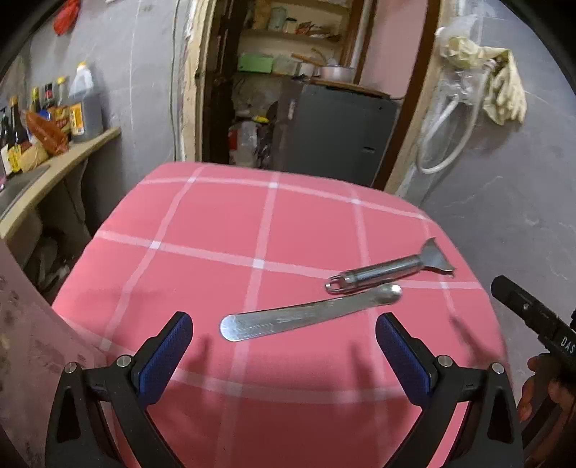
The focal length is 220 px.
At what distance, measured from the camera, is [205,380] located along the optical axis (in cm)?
11.8

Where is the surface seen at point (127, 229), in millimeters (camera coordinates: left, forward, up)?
(166, 192, 23)

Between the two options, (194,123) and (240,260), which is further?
(194,123)

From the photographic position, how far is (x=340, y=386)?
0.127 m

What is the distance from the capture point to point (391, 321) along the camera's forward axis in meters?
0.097

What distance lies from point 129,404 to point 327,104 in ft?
3.346

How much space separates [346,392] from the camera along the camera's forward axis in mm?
124

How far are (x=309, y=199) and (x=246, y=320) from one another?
0.510ft

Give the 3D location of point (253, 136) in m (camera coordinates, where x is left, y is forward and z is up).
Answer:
(0.208, 1.321, 0.760)

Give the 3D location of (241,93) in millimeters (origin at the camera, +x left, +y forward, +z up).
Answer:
(339, 1396, 1232)

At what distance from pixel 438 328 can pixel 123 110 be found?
80.5 cm

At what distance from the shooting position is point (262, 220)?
0.723 ft

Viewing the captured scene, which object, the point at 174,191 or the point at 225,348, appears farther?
the point at 174,191

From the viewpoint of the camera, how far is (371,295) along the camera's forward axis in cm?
18.2

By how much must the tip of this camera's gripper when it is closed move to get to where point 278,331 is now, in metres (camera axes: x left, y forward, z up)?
(0.004, 0.021, -0.022)

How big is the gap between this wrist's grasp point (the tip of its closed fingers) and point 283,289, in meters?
0.046

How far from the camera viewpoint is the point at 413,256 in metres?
0.203

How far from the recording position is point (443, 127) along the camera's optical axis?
48.0cm

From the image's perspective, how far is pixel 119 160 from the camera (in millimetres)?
515

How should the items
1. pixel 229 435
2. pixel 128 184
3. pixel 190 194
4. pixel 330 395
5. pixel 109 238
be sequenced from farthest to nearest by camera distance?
pixel 128 184 → pixel 190 194 → pixel 109 238 → pixel 330 395 → pixel 229 435

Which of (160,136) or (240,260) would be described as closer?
(240,260)

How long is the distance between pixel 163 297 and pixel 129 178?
645 millimetres

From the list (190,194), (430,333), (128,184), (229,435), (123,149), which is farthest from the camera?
(128,184)

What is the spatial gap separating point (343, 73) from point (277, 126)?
0.513m

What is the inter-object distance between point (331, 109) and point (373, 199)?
0.757m

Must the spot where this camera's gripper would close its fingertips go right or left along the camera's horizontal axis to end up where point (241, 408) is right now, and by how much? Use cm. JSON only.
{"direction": "left", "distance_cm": 2.7}

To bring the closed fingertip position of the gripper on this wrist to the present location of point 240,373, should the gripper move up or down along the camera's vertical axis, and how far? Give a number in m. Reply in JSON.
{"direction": "down", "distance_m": 0.044}
